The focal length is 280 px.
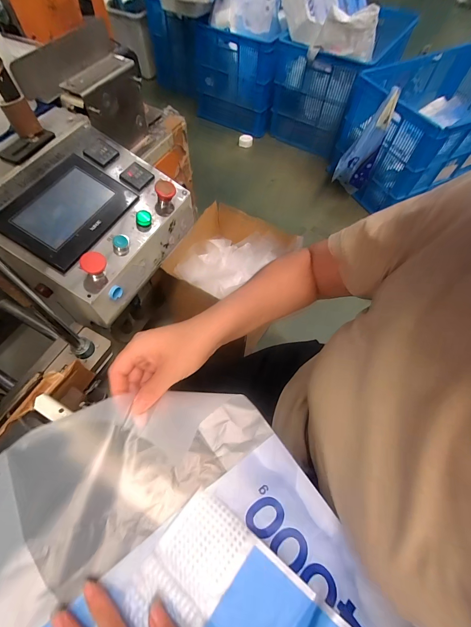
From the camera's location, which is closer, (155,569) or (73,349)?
(155,569)

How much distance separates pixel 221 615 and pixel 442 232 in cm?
35.8

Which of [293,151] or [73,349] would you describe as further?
[293,151]

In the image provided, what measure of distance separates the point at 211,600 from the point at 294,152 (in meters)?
2.34

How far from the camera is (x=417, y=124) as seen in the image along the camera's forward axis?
1348 mm

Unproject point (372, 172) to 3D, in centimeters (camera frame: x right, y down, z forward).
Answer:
(71.8, -73.9, 159.5)

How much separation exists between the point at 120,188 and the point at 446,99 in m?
2.17

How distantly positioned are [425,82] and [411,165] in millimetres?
665

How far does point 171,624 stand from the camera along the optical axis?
8.60 inches

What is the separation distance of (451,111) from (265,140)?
3.617ft

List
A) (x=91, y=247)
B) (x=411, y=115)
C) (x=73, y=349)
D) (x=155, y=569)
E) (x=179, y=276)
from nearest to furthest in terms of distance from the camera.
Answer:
1. (x=155, y=569)
2. (x=73, y=349)
3. (x=91, y=247)
4. (x=179, y=276)
5. (x=411, y=115)

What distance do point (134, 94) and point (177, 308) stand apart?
626 millimetres

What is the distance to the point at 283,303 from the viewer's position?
1.197 feet

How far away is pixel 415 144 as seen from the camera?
4.498 feet

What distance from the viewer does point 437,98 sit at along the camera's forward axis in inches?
71.27

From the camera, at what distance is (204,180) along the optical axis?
1906mm

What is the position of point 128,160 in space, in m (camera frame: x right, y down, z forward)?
(-0.215, -0.296, 0.563)

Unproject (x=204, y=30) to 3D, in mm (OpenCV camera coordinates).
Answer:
(-210, -1791, 1908)

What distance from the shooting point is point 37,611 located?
21.4 cm

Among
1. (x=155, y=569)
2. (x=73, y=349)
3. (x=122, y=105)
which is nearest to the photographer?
(x=155, y=569)

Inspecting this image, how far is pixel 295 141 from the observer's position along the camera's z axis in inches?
82.45

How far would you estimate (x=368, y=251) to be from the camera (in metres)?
0.29

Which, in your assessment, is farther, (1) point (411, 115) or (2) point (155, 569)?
(1) point (411, 115)
